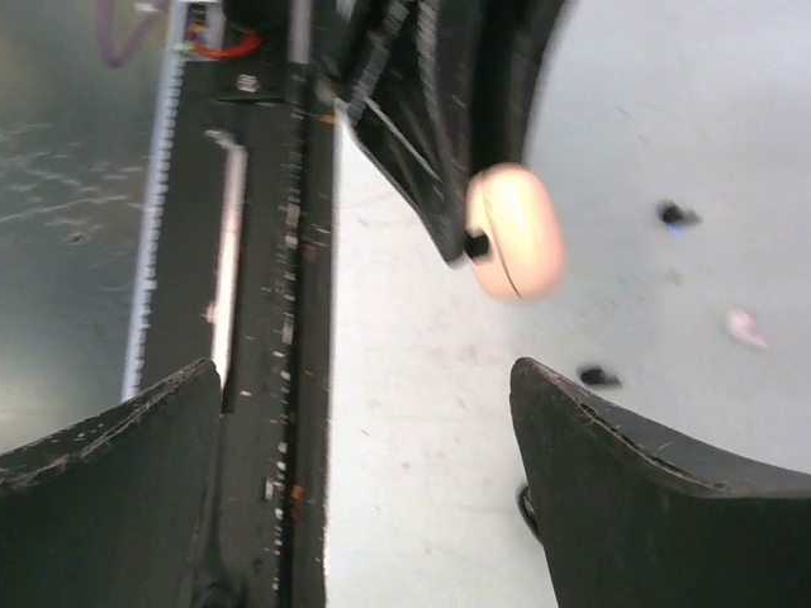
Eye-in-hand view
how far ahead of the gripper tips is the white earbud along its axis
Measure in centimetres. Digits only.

7.2

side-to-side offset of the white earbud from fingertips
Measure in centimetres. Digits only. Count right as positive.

5.6

